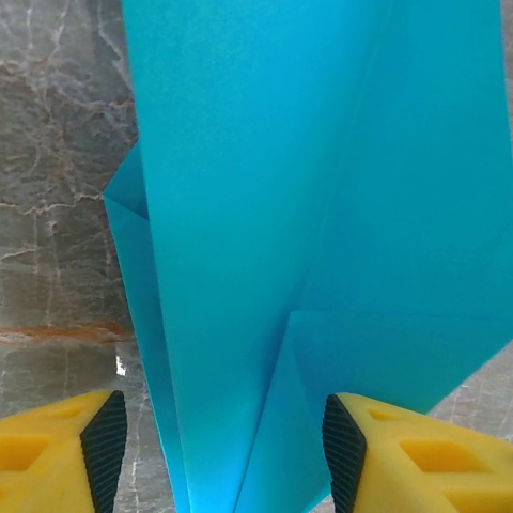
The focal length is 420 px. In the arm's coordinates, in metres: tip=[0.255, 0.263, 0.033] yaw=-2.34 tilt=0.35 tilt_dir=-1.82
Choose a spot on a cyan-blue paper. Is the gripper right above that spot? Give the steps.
Cyan-blue paper: at (306, 214)
Going straight down, the gripper lands at: (214, 387)
Offset right in the picture ≈ 0.024 m
Offset up in the picture ≈ 0.041 m
Picture right, in the arm's axes = (cos(yaw), sin(yaw)) = (cos(-2.34), sin(-2.34)) = (-0.696, -0.718)
Picture up, in the arm's axes = (-sin(yaw), cos(yaw)) = (0.718, -0.696)
Move = offset right × picture right + offset up × picture up = 0.024 × (-0.696, -0.718) + 0.041 × (0.718, -0.696) = (0.013, -0.046) m
Target = tip + move = (0.255, 0.263) + (0.013, -0.046) = (0.268, 0.217) m
Length of the move = √(0.013² + (-0.046)²) = 0.048 m
Lined up (within 0.02 m)? 0.048 ≥ 0.02, so no
